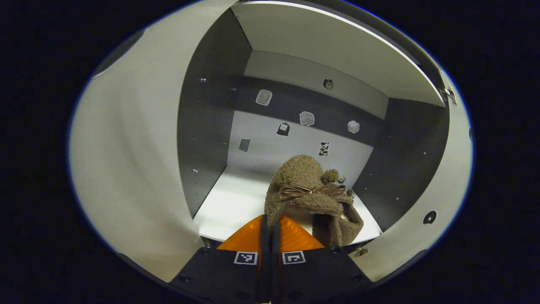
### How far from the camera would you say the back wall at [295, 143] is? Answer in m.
0.438

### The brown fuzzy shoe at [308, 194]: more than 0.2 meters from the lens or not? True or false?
False.

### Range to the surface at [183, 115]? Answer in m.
0.140

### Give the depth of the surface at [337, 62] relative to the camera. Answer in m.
0.265

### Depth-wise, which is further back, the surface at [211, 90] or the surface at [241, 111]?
surface at [241, 111]

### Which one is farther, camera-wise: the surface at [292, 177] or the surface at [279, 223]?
surface at [292, 177]

